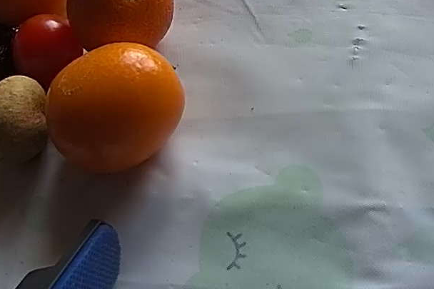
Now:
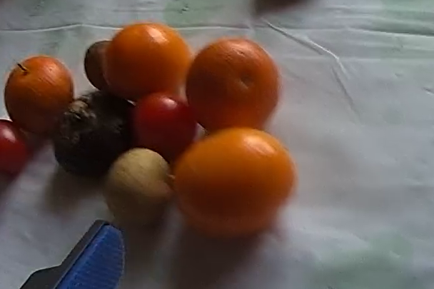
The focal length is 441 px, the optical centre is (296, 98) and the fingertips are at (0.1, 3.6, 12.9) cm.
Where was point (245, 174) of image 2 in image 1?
[123, 94]
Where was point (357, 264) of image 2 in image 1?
[259, 202]
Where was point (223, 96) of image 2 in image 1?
[106, 11]
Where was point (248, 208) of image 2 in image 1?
[128, 134]
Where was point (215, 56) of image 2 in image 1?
out of view
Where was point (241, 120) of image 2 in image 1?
[126, 37]
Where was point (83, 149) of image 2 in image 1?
out of view
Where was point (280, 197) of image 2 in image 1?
[165, 122]
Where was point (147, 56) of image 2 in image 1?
out of view
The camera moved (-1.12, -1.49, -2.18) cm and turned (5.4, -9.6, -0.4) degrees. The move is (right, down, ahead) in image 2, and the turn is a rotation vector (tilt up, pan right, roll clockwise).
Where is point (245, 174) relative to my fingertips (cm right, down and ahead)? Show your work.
Match in image 1: (123, 94)
Lens distortion: too large to triangulate
Depth by eye ≈ 13.5 cm
Right of the camera = (x - centre x) × depth / focal length = (245 - 296) × 13.5 / 441 = -1.6 cm
Down from the camera = (y - centre y) × depth / focal length = (174 - 98) × 13.5 / 441 = 2.3 cm
From the fingertips = (right, down, depth) - fingertips = (-1.6, 2.3, 13.5) - (0.1, 3.6, 12.9) = (-1.7, -1.3, 0.6) cm
Is that point where the fingertips would close? maybe
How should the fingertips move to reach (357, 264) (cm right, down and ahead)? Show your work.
Match in image 1: (259, 202)
Lens distortion: too large to triangulate
Depth by eye ≈ 13.8 cm
Right of the camera ≈ 2.0 cm
Down from the camera ≈ 5.5 cm
From the fingertips = (right, down, depth) - fingertips = (2.0, 5.5, 13.8) - (0.1, 3.6, 12.9) = (1.9, 1.9, 0.9) cm
Is that point where the fingertips would close? no
